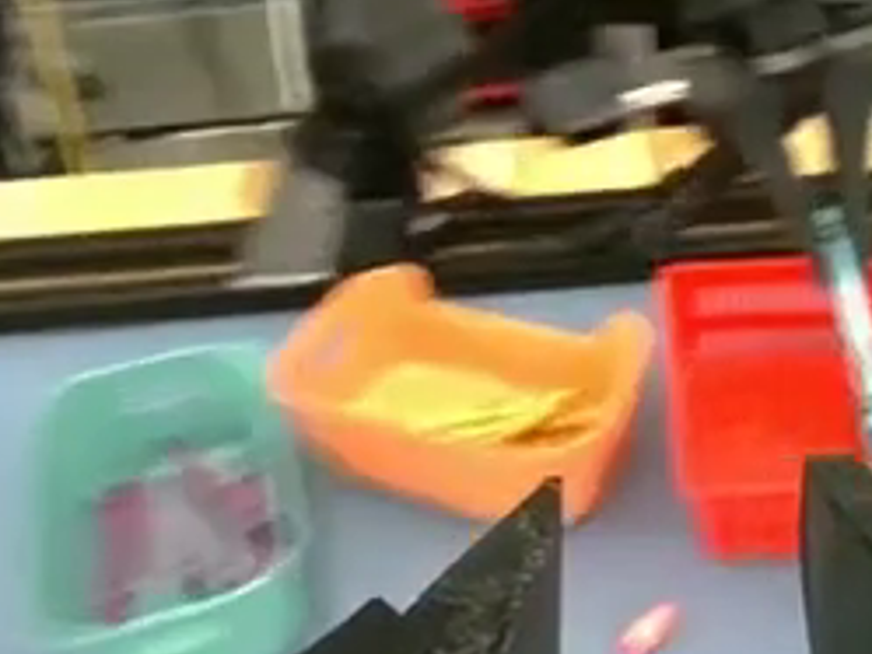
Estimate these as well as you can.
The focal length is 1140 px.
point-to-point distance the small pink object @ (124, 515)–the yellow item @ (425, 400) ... 14.8 cm
